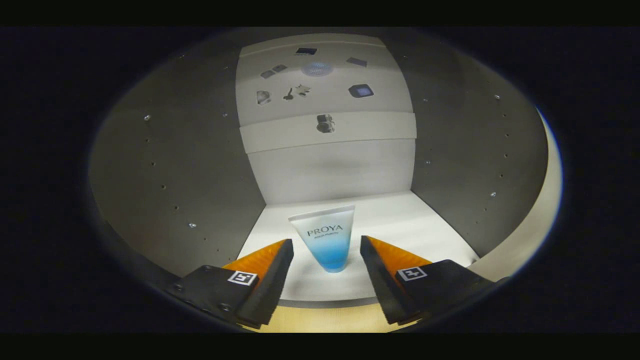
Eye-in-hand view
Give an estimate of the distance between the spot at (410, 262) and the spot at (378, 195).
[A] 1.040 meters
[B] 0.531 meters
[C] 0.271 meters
[C] 0.271 meters
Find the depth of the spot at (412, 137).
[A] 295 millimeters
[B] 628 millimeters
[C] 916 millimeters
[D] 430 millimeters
[A] 295 millimeters
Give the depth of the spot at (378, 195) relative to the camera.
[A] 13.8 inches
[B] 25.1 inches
[A] 13.8 inches
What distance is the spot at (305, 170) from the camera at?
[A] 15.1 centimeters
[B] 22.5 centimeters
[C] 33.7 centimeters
[C] 33.7 centimeters
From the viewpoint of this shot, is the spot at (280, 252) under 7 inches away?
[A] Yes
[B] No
[A] Yes
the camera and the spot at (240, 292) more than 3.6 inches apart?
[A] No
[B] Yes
[A] No
